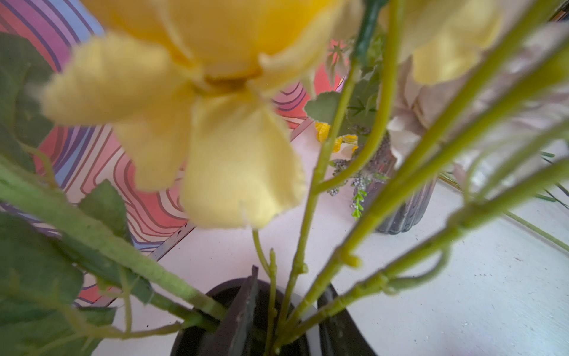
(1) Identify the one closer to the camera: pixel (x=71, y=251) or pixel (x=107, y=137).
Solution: pixel (x=71, y=251)
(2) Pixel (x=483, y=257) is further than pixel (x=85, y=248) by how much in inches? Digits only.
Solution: 8.1
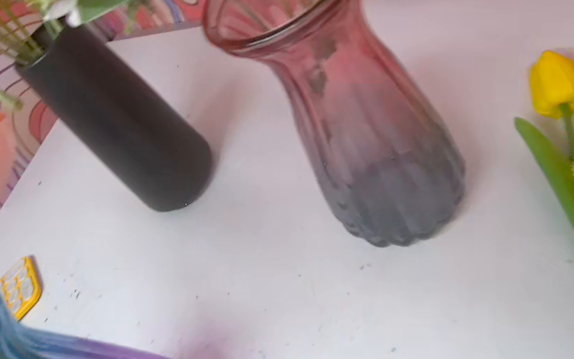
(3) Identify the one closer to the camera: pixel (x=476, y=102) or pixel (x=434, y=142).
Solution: pixel (x=434, y=142)
